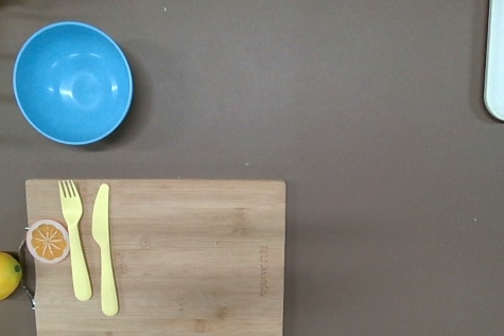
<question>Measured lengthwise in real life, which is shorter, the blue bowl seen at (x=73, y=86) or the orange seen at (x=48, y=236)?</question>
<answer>orange</answer>
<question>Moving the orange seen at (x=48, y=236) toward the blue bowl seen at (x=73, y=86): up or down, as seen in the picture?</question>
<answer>up</answer>
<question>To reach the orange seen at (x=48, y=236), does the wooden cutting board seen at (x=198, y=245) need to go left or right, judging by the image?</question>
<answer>left</answer>
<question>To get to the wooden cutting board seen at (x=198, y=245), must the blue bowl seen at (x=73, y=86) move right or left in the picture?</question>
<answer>right</answer>
